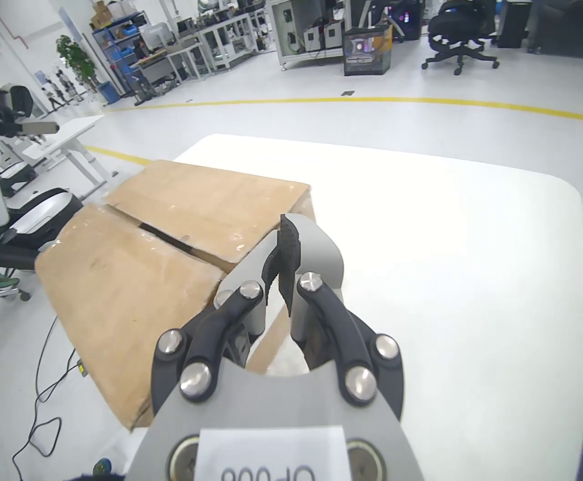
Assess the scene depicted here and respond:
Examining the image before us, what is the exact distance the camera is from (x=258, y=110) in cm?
249.6

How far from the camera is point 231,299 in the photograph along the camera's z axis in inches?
3.18

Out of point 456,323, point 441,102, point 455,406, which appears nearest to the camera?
point 455,406

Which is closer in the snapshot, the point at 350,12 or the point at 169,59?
the point at 350,12

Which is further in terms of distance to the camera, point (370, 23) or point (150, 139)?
point (150, 139)

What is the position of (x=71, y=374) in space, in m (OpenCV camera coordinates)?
(-1.052, 0.710, 0.986)

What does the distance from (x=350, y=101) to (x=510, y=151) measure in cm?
139.7

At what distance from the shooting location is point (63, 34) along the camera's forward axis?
408.3 cm

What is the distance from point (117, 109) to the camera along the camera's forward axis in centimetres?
450.7

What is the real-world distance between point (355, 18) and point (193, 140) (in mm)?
2431

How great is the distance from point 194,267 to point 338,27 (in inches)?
145.03

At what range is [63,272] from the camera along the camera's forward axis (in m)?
0.229

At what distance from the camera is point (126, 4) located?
13.398 feet

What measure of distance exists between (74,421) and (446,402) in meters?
1.416

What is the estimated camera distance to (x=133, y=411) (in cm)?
12.8

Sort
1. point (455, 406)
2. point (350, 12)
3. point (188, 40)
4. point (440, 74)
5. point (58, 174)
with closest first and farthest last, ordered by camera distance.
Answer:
point (455, 406) < point (440, 74) < point (350, 12) < point (58, 174) < point (188, 40)

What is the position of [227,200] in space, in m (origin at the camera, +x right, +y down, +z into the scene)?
(-0.066, -0.035, 0.249)

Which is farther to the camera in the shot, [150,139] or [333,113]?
[150,139]

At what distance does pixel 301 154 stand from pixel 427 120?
1.600 metres

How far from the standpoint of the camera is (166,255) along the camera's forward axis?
0.210 m

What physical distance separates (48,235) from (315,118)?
241.1 cm

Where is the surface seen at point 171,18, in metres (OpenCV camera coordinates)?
(-2.322, -4.372, 4.160)

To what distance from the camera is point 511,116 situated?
140.1 centimetres
